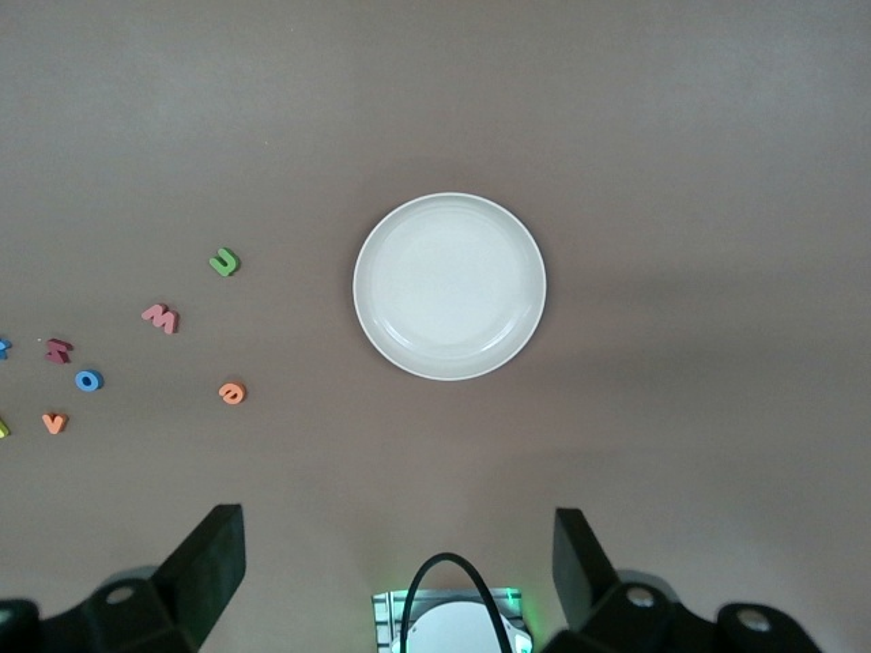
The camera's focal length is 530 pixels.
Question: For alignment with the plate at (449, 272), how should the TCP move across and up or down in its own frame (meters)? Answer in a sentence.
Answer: Slide 0.026 meters to the right and 0.072 meters up.

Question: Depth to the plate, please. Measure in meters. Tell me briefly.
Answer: Somewhere near 0.556 meters.

